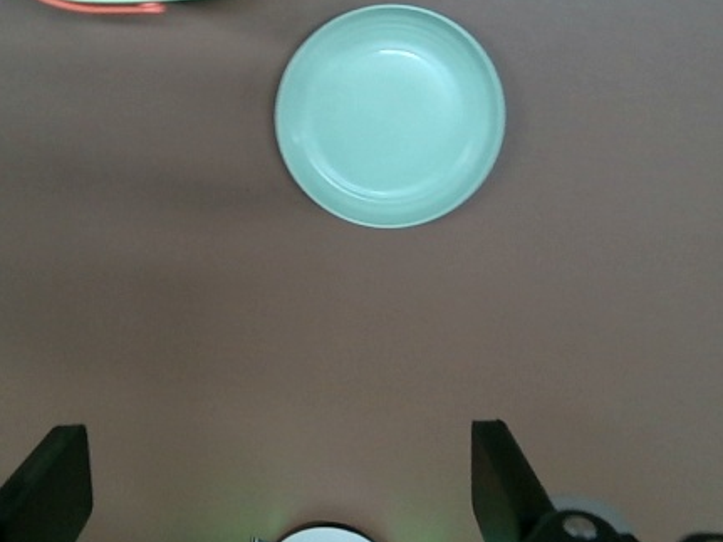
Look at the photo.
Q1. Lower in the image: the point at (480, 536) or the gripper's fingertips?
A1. the point at (480, 536)

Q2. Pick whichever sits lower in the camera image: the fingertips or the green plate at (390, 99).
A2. the fingertips

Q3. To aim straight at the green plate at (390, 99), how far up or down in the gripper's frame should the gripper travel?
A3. 8.1 centimeters up

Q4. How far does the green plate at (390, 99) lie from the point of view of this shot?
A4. 57.6 centimeters

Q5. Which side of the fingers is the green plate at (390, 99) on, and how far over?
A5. 6.2 centimeters right

